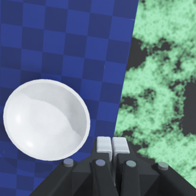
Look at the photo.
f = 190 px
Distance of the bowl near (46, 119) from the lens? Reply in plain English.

Roughly 0.194 m from the viewpoint.

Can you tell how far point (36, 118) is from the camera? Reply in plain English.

About 0.194 m from the camera.

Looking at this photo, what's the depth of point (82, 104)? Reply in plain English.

Estimated at 0.175 m.

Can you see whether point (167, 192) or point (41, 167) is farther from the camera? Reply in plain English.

Point (41, 167) is more distant.

